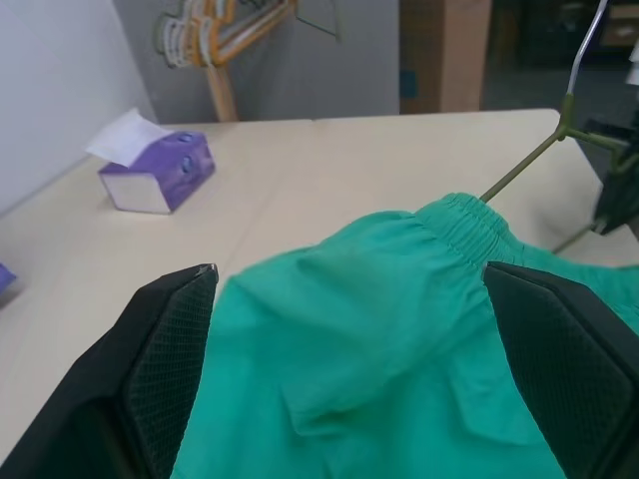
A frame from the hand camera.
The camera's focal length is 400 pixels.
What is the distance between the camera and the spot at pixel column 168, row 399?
7.0 centimetres

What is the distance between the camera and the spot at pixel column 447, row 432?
20.5 centimetres

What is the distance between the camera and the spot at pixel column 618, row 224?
27.0 centimetres

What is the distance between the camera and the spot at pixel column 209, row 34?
57.8 centimetres

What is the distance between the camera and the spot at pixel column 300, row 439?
21.4 centimetres

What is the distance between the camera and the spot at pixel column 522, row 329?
8.6 centimetres

